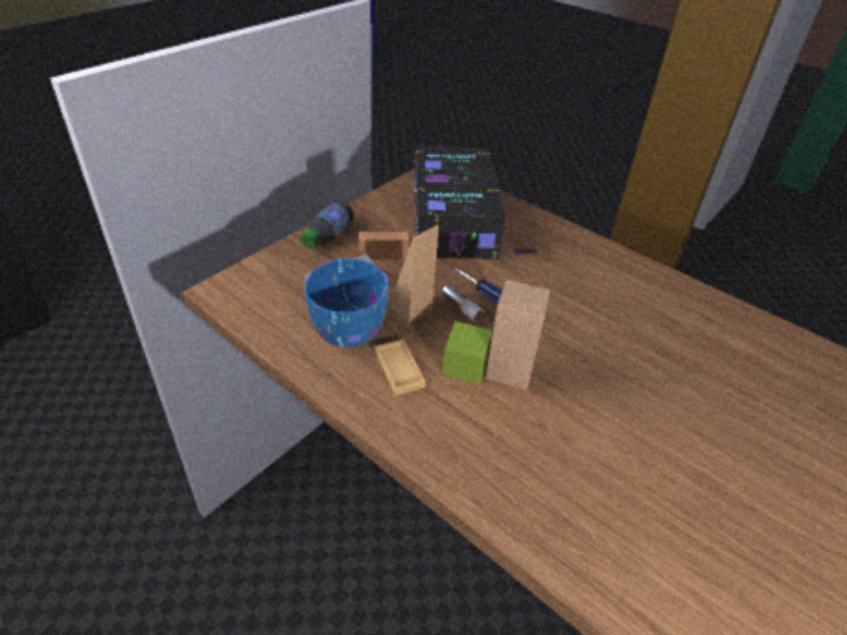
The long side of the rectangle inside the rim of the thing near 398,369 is 7.4 cm.
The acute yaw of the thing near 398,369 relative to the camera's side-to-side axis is 68°.
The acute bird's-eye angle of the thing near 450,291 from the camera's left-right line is 50°.
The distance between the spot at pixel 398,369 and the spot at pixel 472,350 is 10.4 cm.
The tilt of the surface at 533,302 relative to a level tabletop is 1°.
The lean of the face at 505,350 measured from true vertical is 0°.
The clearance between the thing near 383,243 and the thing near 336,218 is 4.6 cm.
